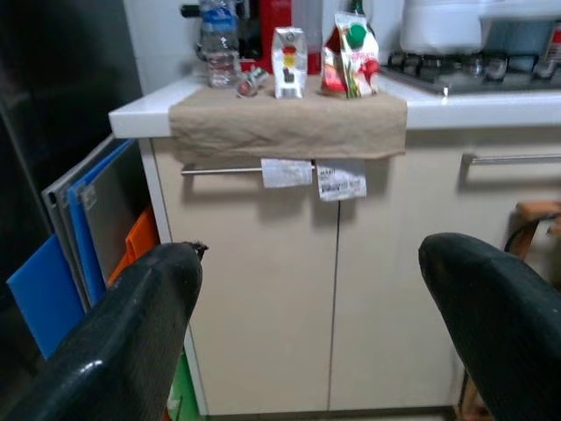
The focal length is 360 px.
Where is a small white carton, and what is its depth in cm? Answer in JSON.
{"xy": [289, 61], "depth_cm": 52.8}
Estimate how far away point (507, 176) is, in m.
0.561
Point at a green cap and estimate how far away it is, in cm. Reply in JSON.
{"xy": [356, 36], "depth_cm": 51.2}
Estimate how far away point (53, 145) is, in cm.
54.6
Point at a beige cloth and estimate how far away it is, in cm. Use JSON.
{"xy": [289, 122], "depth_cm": 49.1}
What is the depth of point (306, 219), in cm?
58.4
